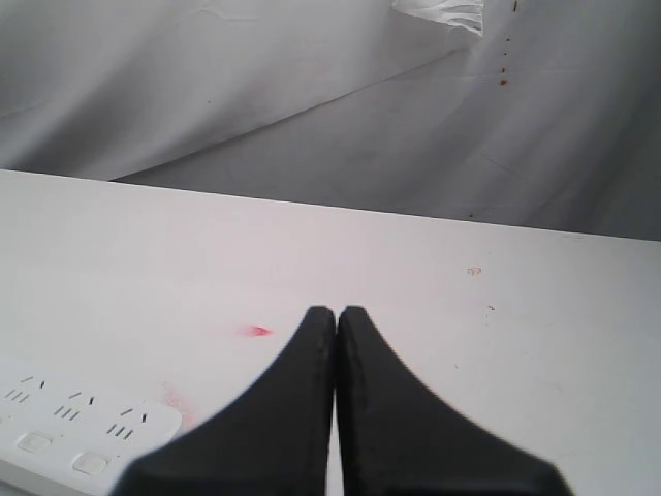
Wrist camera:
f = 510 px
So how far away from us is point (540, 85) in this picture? 88.1 centimeters
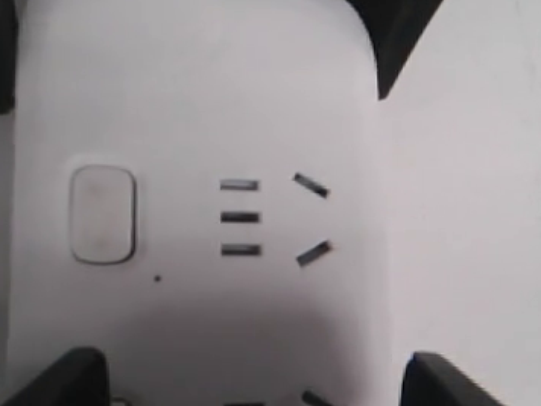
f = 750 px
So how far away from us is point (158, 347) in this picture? 12.9 centimeters
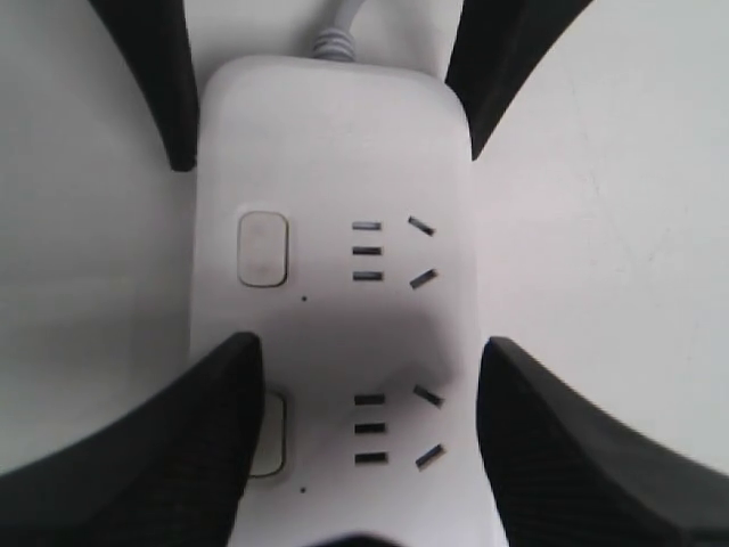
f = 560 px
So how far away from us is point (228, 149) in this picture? 13.4 centimeters
